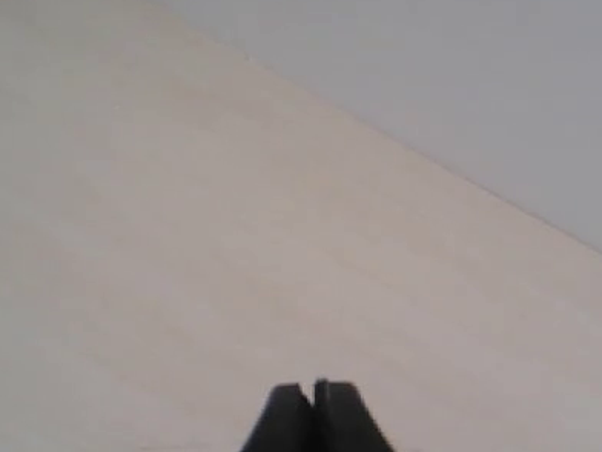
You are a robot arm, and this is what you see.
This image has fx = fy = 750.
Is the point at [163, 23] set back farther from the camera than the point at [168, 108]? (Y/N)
Y
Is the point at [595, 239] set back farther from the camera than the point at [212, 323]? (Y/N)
Y
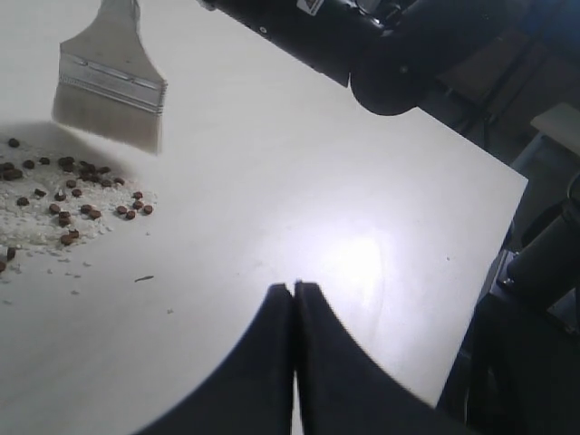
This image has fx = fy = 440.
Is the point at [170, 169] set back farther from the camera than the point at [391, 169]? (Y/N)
N
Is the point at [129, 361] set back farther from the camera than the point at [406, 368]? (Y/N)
N
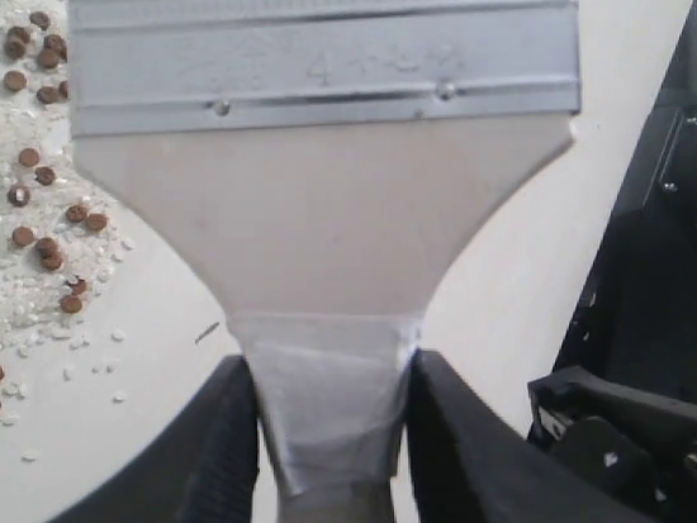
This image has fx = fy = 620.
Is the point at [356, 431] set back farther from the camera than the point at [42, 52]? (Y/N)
N
